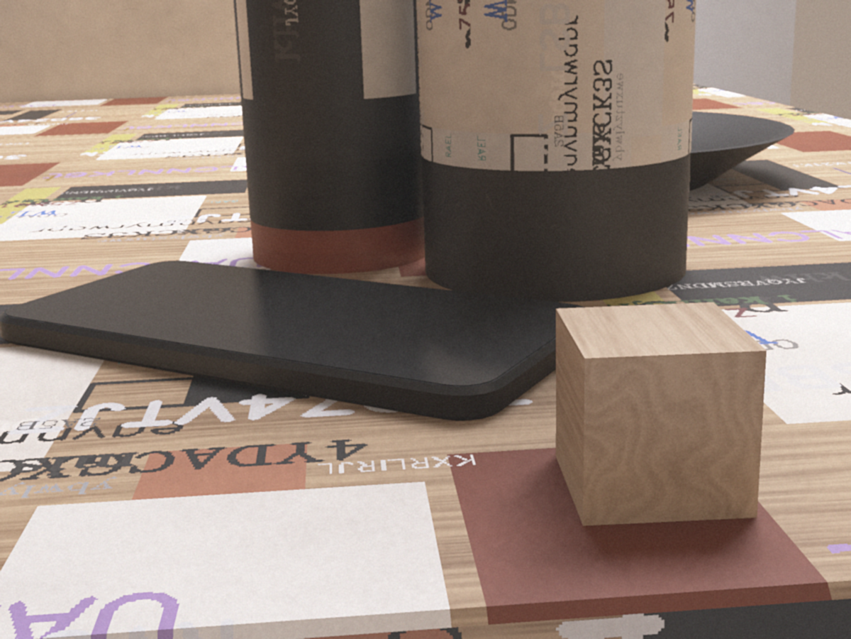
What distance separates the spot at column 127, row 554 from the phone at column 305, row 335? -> 10.2 centimeters
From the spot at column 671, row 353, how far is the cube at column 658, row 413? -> 1.1 centimeters
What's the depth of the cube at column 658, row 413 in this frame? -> 19.0 centimeters
